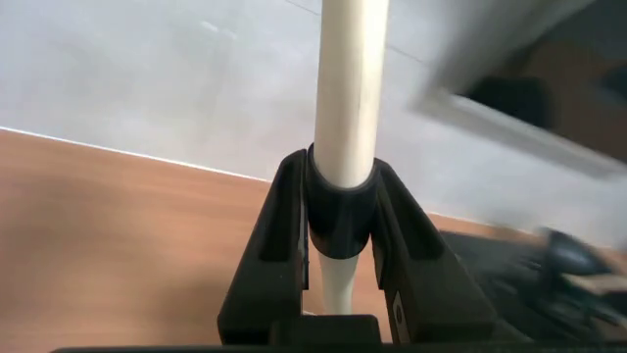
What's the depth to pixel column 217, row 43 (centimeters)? about 58.7 cm
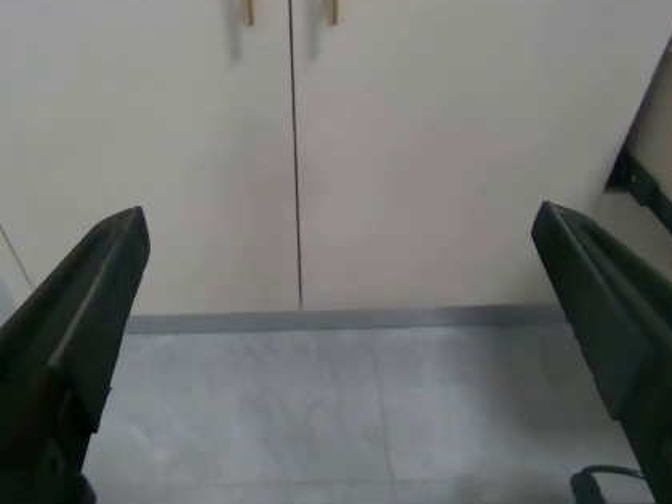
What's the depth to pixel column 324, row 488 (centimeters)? about 78.2 cm
